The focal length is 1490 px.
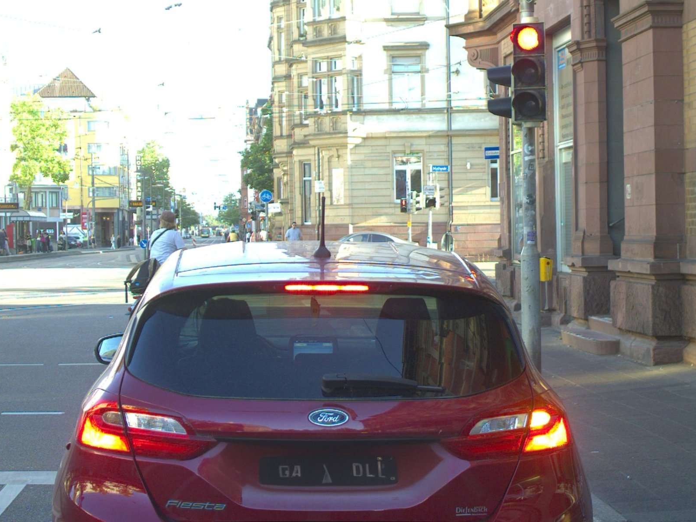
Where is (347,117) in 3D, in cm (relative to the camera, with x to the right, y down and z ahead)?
(-2, -600, 6280)

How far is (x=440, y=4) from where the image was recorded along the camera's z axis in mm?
62520

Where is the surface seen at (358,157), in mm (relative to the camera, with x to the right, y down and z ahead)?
(431, -4330, 62906)

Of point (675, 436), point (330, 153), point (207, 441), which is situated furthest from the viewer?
point (330, 153)

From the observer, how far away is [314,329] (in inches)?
169

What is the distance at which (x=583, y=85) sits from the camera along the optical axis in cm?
1799

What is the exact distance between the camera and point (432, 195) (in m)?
61.6

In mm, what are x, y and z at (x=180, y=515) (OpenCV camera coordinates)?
(-473, 713, 4204)

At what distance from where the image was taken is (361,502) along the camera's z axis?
168 inches

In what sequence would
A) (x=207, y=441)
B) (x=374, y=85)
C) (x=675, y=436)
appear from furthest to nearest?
1. (x=374, y=85)
2. (x=675, y=436)
3. (x=207, y=441)

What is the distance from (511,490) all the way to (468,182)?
192 ft

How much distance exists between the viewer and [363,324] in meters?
4.38

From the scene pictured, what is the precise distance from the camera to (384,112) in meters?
62.7

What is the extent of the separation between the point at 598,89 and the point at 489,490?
13.7 m

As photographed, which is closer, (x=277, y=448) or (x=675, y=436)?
(x=277, y=448)

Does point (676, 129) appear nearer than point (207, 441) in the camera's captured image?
No

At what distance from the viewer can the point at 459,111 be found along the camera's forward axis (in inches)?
2464

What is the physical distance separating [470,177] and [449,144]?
5.26 feet

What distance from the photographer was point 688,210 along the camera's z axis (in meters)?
14.6

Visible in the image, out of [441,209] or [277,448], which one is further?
[441,209]

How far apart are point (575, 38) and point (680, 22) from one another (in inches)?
191

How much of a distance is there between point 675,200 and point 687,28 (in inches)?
65.4

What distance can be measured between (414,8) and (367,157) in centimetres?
652
